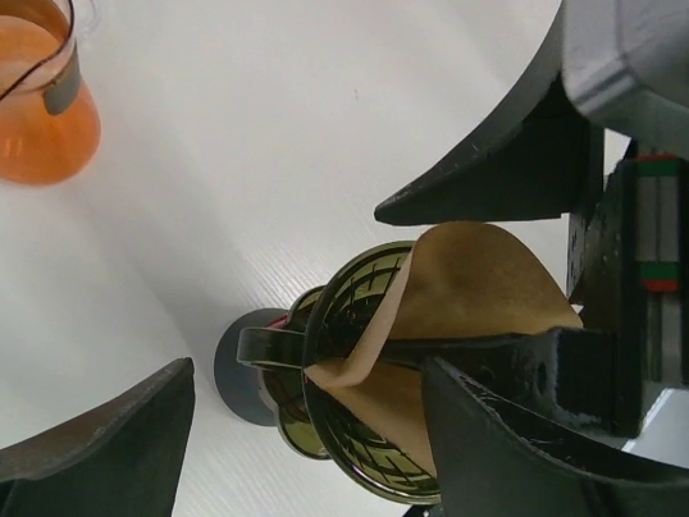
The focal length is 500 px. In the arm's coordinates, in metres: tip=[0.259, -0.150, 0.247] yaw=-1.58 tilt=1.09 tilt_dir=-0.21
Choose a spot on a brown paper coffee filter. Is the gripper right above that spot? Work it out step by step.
Brown paper coffee filter: at (469, 282)
Spot straight below the gripper: (263, 374)
Error right in the picture: about 0.072 m
Error up in the picture: about 0.035 m
Picture right, in the arm's axes = (cos(yaw), sin(yaw)) = (cos(-1.58), sin(-1.58)) = (-0.009, -1.000)
Picture up, in the arm's axes = (-sin(yaw), cos(yaw)) = (1.000, -0.009)
Move = error right * picture right + error up * picture up = 0.072 * (-0.009, -1.000) + 0.035 * (1.000, -0.009) = (0.034, -0.072) m
Target = tip + move = (0.259, -0.150) + (0.034, -0.072) = (0.293, -0.222) m
Distance to move = sqrt(0.034^2 + (-0.072)^2) = 0.080 m
Lined up (within 0.02 m)? 0.080 >= 0.02, so no
